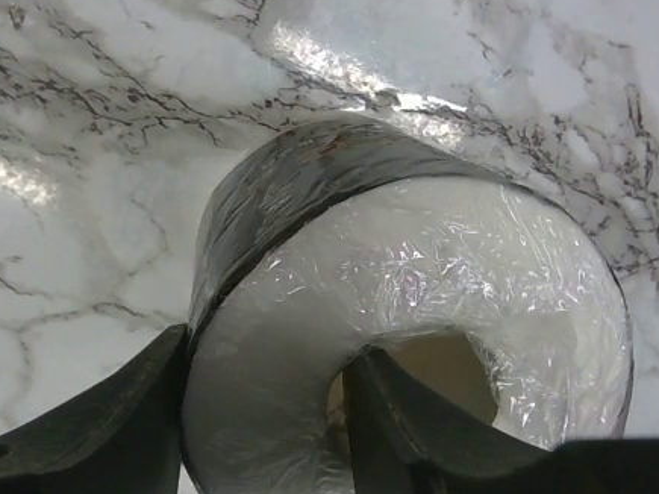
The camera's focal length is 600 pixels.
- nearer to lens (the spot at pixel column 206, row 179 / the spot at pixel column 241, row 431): the spot at pixel column 241, row 431
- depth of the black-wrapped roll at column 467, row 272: 12.0 centimeters
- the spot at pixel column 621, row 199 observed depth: 24.2 centimeters
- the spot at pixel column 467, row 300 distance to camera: 12.1 centimeters
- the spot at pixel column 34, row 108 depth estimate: 18.9 centimeters
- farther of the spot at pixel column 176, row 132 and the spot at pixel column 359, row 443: the spot at pixel column 176, row 132
